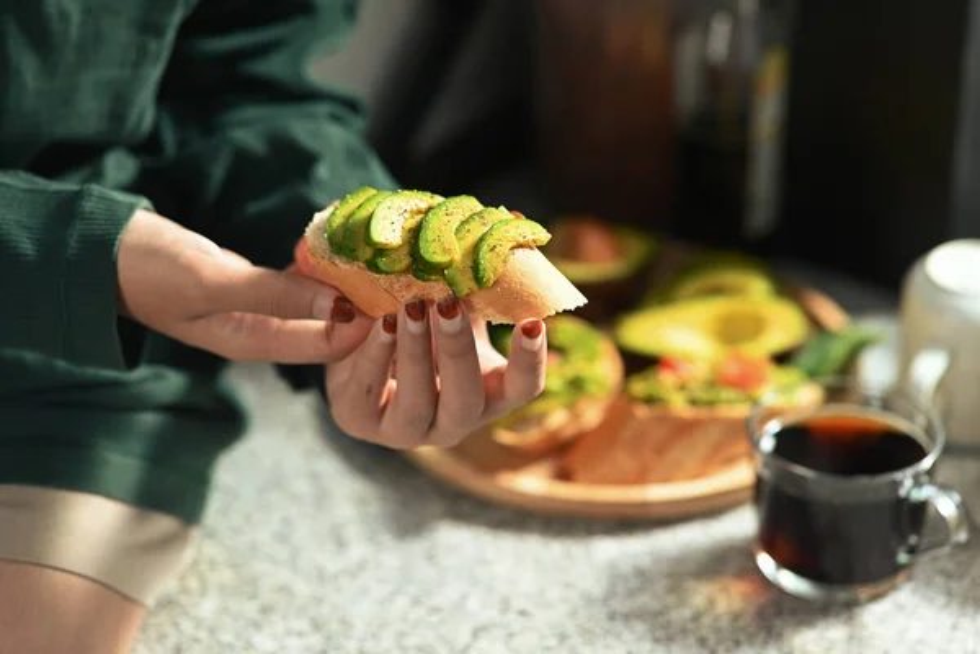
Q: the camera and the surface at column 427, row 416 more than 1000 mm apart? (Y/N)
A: N
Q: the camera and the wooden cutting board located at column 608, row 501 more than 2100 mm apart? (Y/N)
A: N
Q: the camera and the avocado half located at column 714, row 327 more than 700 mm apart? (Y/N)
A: Y
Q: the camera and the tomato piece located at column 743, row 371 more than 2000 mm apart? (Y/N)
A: N
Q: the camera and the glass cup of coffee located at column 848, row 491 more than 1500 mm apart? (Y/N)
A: N
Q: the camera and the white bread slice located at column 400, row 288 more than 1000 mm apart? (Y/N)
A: N
